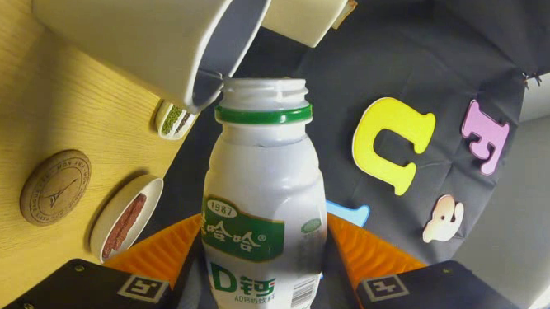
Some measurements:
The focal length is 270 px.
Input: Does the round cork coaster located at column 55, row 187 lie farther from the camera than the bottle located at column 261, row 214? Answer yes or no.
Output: Yes.
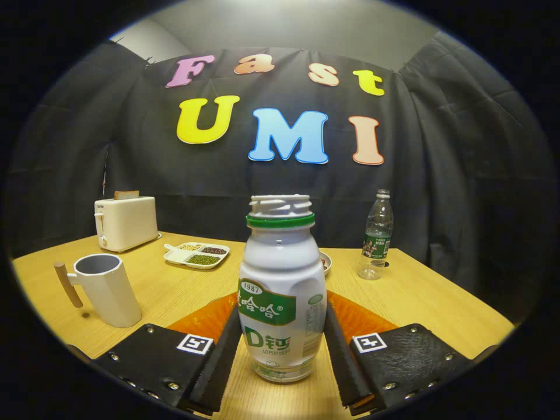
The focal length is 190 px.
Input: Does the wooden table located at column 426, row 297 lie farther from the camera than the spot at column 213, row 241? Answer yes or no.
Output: No.
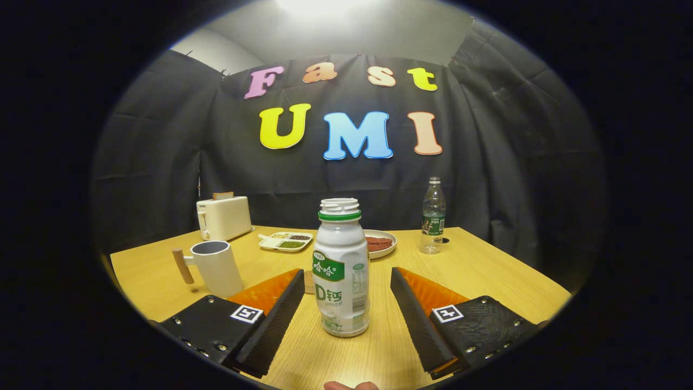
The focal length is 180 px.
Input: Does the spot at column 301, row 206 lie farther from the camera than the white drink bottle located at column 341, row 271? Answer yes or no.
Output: Yes.
